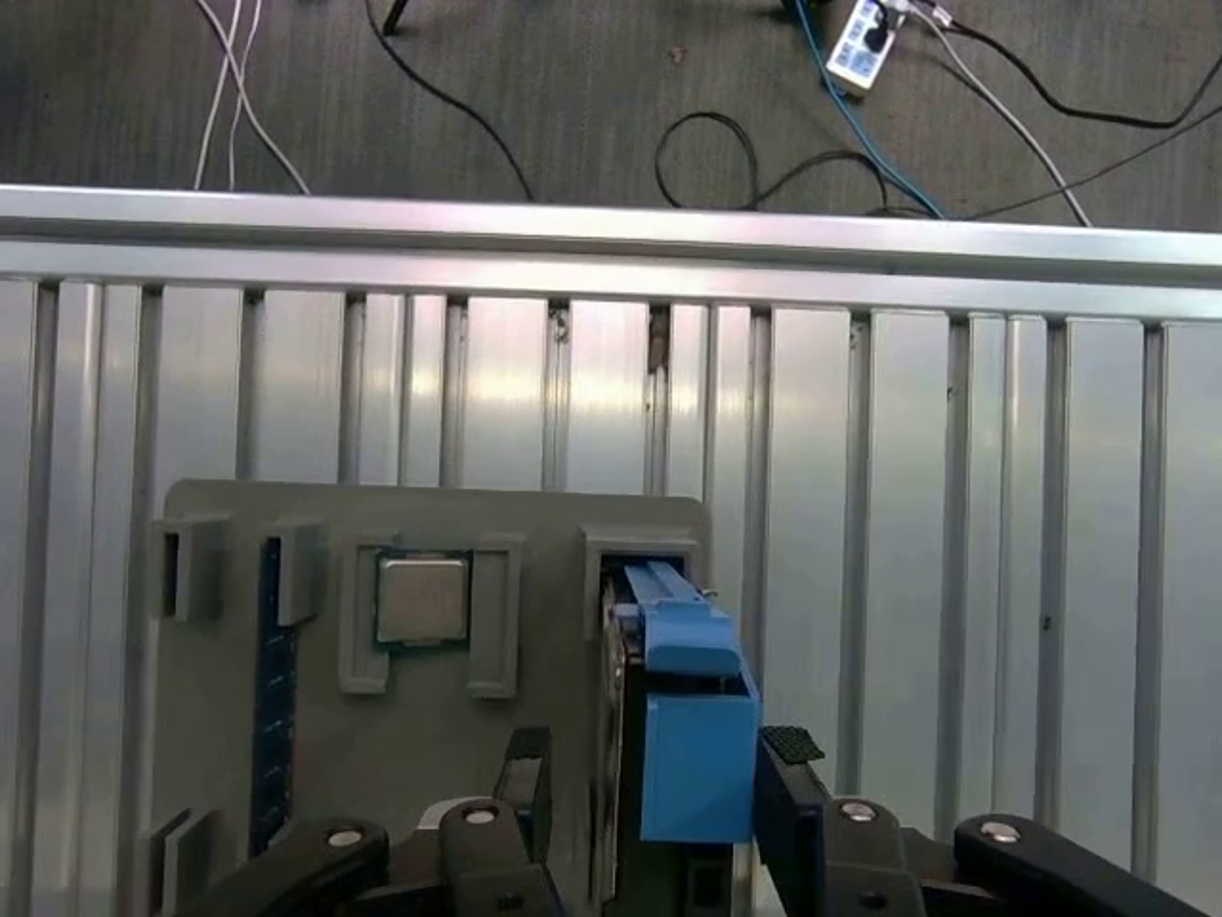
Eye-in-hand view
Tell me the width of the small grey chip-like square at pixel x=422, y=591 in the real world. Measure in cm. About 3.2 cm.
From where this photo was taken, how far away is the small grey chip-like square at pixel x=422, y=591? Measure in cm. About 27.7 cm.
